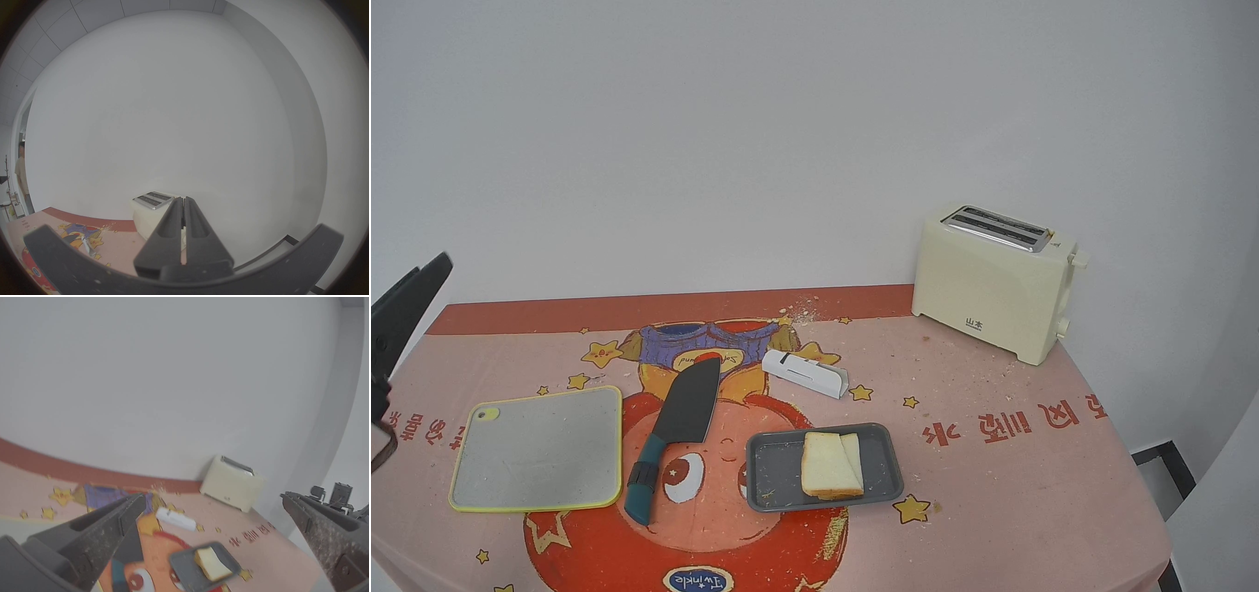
> How far from the camera would you say the surface at (100, 437) is?
0.481 m
> How far is the surface at (109, 418) from me, looking through this camera?
0.482 m
> Estimate the distance that separates the surface at (96, 423) and the surface at (116, 523).
0.483 m
> Which is the far one, the surface at (96, 423) or the surface at (116, 523)?
the surface at (96, 423)
> What is the distance between the camera and the surface at (115, 412)?
0.486 m
